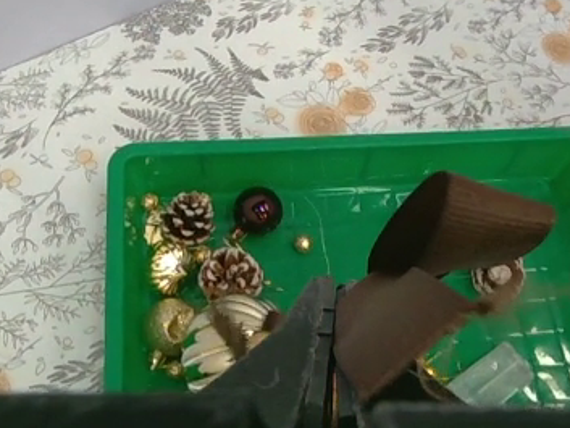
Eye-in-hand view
I'd like the distance from the camera to the point at (x=41, y=167). Reply in plain English.
Answer:
From the viewpoint of this photo, the point at (x=41, y=167) is 19.9 in away.
From the camera's point of view, is the brown bow at pixel (x=456, y=241) more than 6 in away? Return a boolean.
Answer:
false
Which one is closer to the lens, the tray at pixel (x=356, y=160) or the point at (x=288, y=83), in this image? Reply in plain English.
Answer:
Of the tray at pixel (x=356, y=160) and the point at (x=288, y=83), the shallower in depth is the tray at pixel (x=356, y=160).
What is the distance between the tray at pixel (x=356, y=160) and the brown bow at pixel (x=456, y=241), measured point to point? Reply in plain English.
Answer:
The actual distance between the tray at pixel (x=356, y=160) and the brown bow at pixel (x=456, y=241) is close to 14.8 in.
how far away is the point at (x=13, y=91) from the camera in this shot
Reply in plain English.
Answer:
The camera depth at the point at (x=13, y=91) is 21.0 in.
Can you tell me which is farther away, the point at (x=176, y=149) or the point at (x=368, y=131)? Reply in plain English.
Answer:
Of the point at (x=176, y=149) and the point at (x=368, y=131), the more remote from the camera is the point at (x=368, y=131).
How far does the point at (x=238, y=41) lie from the point of view of this shot? Reply in plain English.
Answer:
The depth of the point at (x=238, y=41) is 22.5 in.
